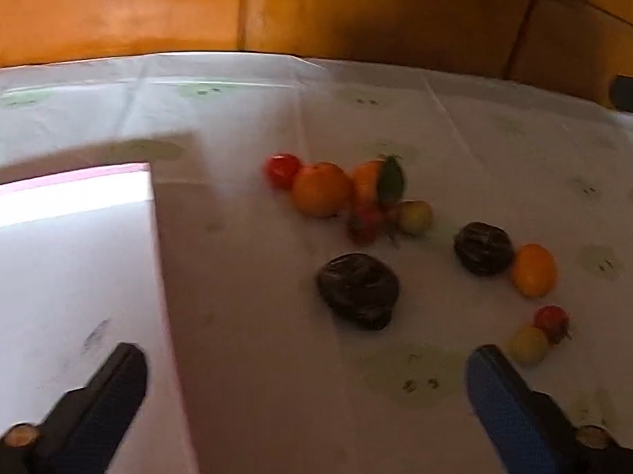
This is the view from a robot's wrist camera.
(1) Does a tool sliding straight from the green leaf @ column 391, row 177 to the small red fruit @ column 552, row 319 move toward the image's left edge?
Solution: no
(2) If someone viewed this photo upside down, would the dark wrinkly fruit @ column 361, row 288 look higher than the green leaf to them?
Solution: yes
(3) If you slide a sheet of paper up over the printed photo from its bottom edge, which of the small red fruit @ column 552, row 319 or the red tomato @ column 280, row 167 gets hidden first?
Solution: the small red fruit
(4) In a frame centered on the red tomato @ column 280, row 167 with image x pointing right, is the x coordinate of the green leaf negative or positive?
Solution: positive
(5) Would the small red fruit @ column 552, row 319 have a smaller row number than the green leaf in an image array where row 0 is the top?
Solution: no
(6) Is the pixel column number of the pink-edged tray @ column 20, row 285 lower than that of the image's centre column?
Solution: yes
